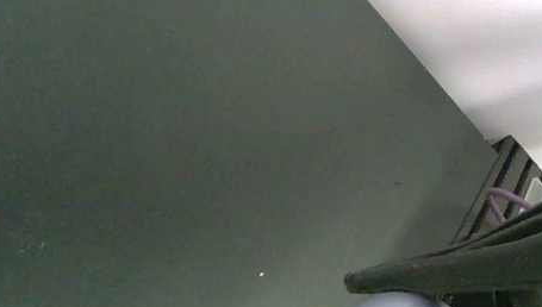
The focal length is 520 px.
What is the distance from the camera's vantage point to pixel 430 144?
57.6 cm

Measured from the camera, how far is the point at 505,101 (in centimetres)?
65.1

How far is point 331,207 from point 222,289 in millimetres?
131

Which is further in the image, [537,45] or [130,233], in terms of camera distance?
[537,45]

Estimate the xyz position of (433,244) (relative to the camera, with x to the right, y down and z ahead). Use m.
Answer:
(0.162, 0.091, 0.500)

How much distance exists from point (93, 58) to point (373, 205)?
264 mm

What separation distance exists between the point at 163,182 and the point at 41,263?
94mm

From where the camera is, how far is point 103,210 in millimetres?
352

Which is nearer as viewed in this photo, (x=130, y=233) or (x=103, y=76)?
(x=130, y=233)

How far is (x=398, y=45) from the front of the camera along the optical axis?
0.637 m

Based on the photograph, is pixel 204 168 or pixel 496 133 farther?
pixel 496 133

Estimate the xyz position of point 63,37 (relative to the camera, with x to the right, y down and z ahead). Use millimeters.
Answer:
(-145, -83, 400)

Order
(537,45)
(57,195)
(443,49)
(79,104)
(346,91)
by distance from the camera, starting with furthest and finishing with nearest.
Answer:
(443,49), (537,45), (346,91), (79,104), (57,195)

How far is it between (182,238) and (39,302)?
94 millimetres

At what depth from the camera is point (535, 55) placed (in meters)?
0.599

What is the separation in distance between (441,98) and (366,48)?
0.399ft

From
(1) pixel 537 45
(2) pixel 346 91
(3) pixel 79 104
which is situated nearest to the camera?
(3) pixel 79 104

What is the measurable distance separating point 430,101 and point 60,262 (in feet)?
1.476

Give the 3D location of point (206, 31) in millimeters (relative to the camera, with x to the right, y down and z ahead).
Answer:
(-54, -108, 476)

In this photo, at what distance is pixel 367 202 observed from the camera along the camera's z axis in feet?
1.568

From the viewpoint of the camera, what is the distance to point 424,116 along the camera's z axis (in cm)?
59.5

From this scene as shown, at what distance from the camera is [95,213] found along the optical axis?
1.145ft

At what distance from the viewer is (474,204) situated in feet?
1.849
